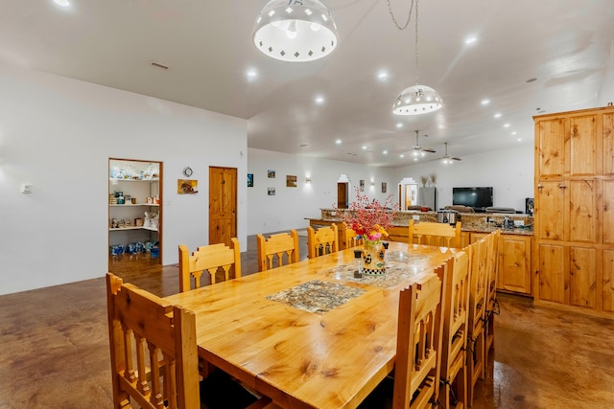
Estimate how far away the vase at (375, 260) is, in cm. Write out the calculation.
Endpoints: (374, 241), (374, 275)
Actual size ≈ 23.1 cm
Size in pixels = 275 − 241 = 34 px
Focal length ≈ 300 px
Depth = focal length × actual size / size in pixels = 300 × 23.1 / 34 = 203.8 cm
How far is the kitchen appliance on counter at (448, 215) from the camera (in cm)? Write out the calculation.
Endpoints: (437, 214), (459, 218)
Actual size ≈ 35.8 cm
Size in pixels = √((459 − 437)² + (218 − 214)²) = 22 px
Depth = focal length × actual size / size in pixels = 300 × 35.8 / 22 = 488.2 cm
